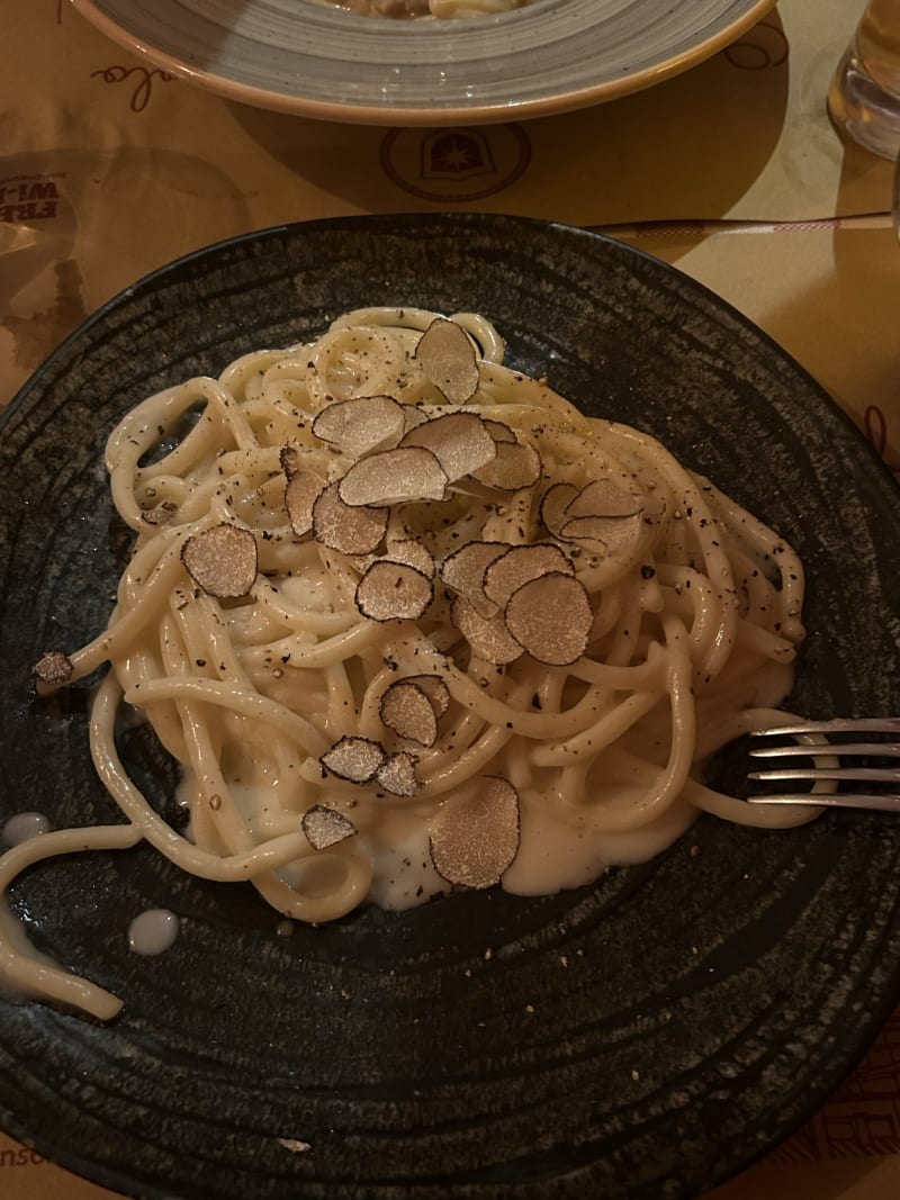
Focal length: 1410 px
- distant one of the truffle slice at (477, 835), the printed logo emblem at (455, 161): printed logo emblem
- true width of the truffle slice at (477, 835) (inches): 1.0
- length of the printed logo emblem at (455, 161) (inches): 2.1
